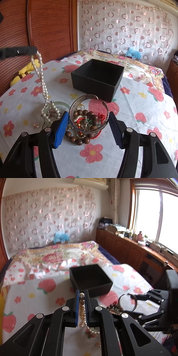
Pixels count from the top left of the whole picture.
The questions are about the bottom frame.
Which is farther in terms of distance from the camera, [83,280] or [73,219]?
[73,219]

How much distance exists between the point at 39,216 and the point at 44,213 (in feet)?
0.411

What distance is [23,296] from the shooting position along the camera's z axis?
0.235 m

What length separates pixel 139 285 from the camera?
369 millimetres

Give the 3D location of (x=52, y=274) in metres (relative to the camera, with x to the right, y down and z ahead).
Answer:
(-0.348, 0.068, 0.749)

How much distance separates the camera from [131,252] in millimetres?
1389

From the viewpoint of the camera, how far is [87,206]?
1.725 meters

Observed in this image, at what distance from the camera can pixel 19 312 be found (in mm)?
178

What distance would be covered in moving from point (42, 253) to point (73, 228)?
1.161 meters

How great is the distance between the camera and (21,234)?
1.386 metres

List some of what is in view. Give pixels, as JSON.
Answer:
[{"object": "pearl necklace", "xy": [82, 309]}]

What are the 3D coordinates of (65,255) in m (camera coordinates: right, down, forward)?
(-0.326, -0.165, 1.121)

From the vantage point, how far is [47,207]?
1.366m

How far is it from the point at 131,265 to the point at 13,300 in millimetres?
1652

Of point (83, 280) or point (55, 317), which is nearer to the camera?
point (55, 317)

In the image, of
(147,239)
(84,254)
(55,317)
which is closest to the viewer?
(55,317)

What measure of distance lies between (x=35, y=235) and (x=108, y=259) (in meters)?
1.683

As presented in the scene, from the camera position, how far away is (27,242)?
155.6 centimetres
